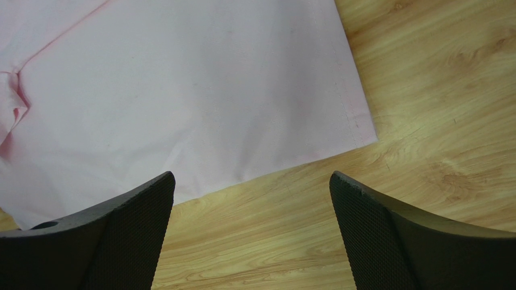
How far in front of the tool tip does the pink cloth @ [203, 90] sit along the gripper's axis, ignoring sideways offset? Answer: Looks like 0.123 m.
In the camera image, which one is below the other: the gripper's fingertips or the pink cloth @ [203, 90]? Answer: In the camera image, the gripper's fingertips are below the pink cloth @ [203, 90].
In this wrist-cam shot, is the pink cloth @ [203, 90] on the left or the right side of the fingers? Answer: Going by the photo, left.
